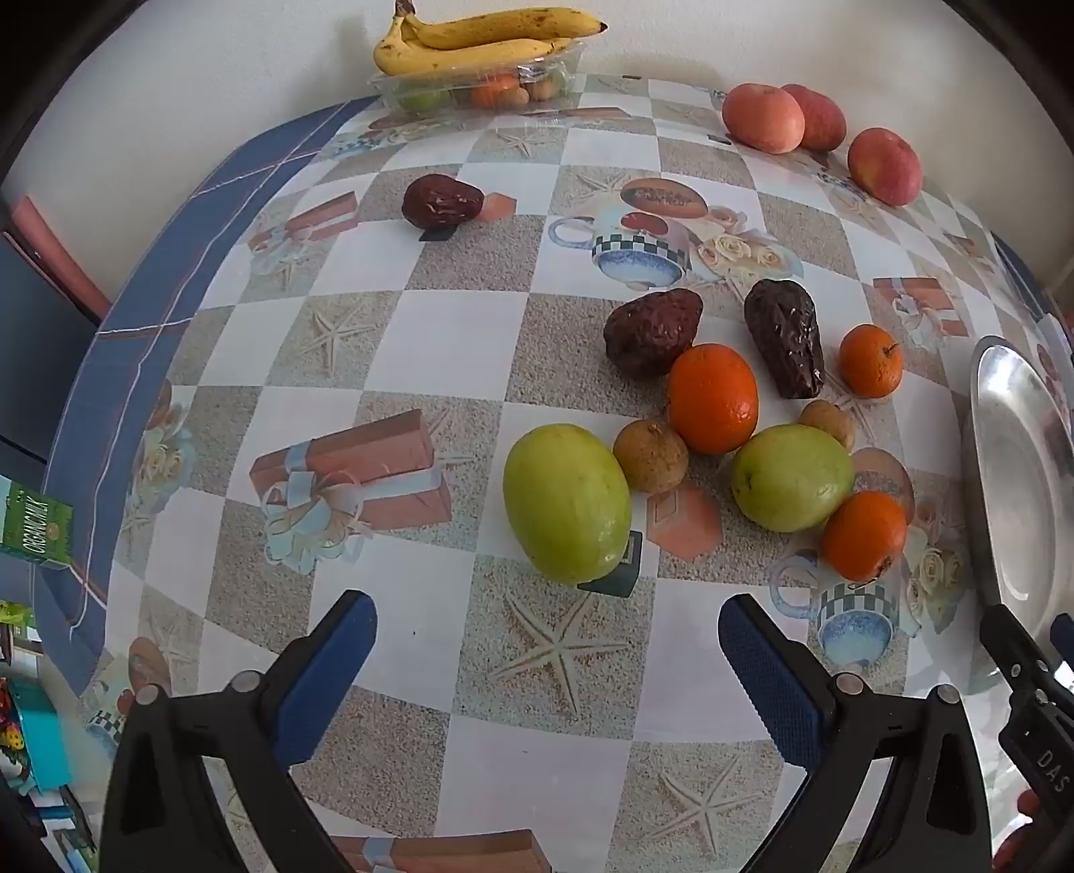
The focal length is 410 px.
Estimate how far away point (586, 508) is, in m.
0.113
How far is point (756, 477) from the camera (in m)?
0.122
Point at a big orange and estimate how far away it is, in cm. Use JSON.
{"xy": [710, 383], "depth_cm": 12.7}
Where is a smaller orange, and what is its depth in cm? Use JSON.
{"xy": [870, 356], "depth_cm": 13.9}
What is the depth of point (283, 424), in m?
0.168
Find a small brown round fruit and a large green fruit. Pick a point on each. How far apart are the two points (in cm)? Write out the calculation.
Small brown round fruit: at (650, 452), depth ≈ 13.3 cm
Large green fruit: at (564, 486), depth ≈ 11.4 cm
Difference across the image ≈ 3.1 cm
Depth difference = 13.3 − 11.4 = 1.9 cm
Total distance = √(difference across the image² + depth difference²) = √(3.1² + 1.9²) = 3.6 cm
